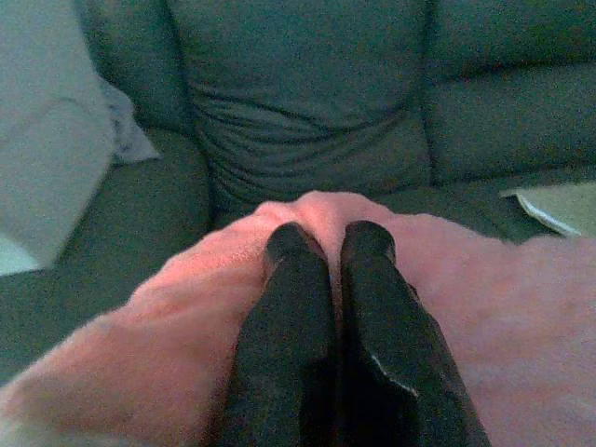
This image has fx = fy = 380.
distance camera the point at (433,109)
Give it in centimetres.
around 83.7 centimetres
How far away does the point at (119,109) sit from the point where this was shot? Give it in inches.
around 25.7 inches
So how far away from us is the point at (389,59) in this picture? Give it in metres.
around 0.735 metres
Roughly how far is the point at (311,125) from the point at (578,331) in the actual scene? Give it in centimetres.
around 67.2 centimetres
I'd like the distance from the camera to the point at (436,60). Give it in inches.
around 31.8 inches
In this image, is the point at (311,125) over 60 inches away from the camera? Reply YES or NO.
NO
